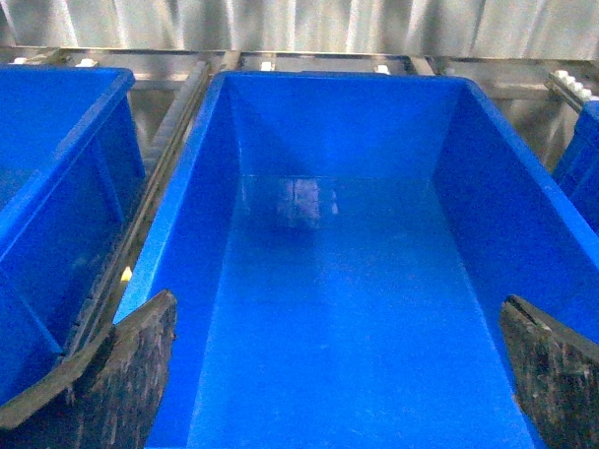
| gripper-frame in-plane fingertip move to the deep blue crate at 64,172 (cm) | 23.0 to the left and 7.9 down |
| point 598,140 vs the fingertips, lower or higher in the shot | higher |
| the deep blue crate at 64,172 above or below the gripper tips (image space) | above |
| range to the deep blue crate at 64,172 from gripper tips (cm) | 36.1 |
